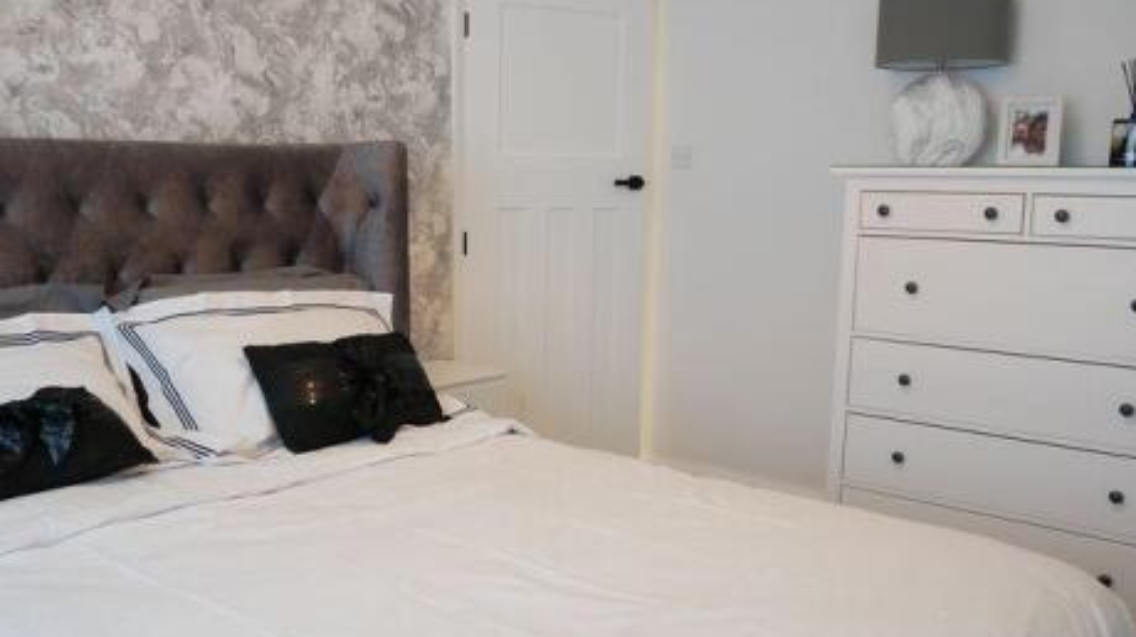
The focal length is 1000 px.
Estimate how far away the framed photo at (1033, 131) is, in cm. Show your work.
Endpoints: (1029, 97), (1029, 166)
True size ≈ 19.7 cm
Apparent size = 166 − 97 = 69 px
Distance from the camera = focal length × true size ÷ apparent size = 1000 × 19.7 ÷ 69 = 285.5 cm
